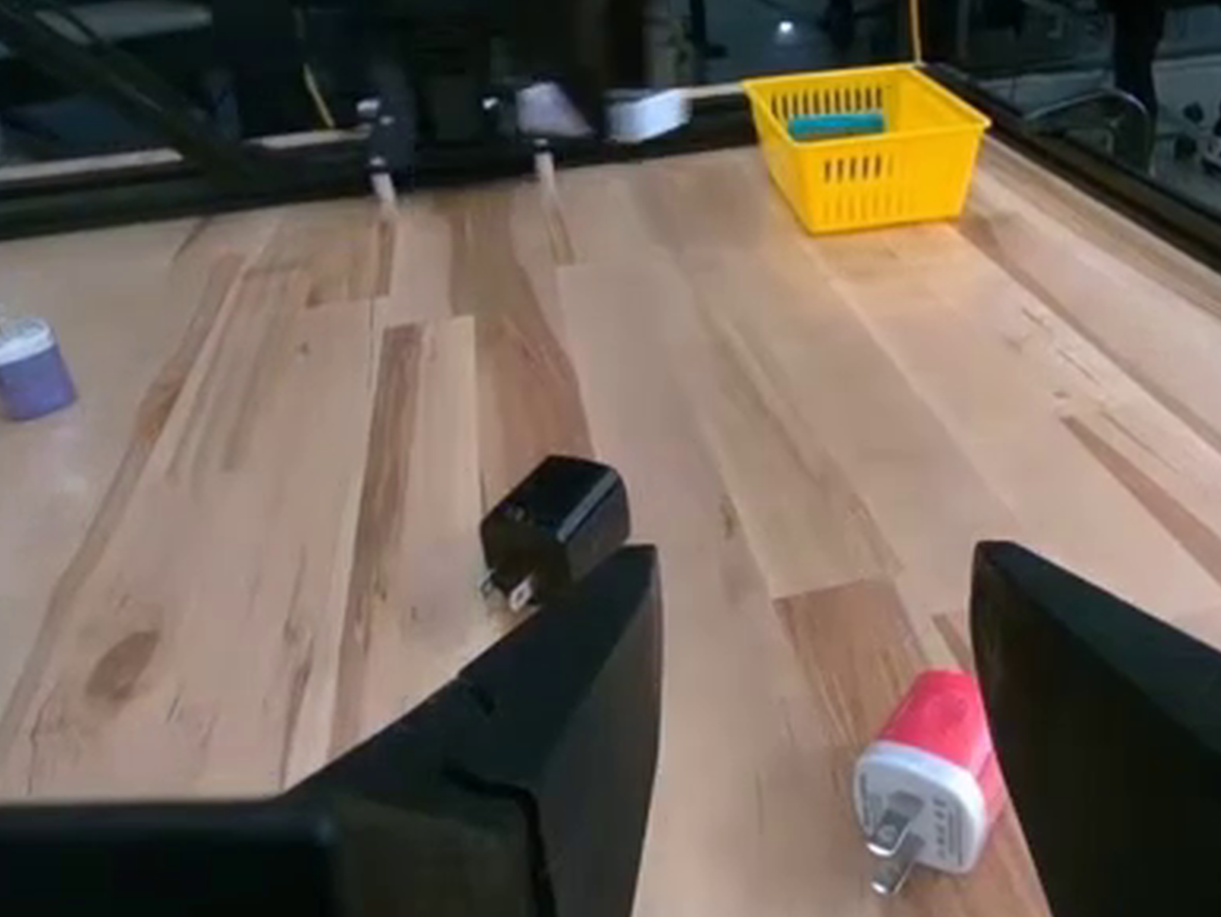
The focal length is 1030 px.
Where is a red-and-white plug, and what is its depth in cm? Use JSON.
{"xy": [925, 782], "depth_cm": 22.1}
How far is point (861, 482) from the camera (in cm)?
37.8
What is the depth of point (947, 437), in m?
0.400
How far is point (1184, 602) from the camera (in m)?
0.310
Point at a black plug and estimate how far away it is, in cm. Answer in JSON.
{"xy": [551, 529], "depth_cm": 30.9}
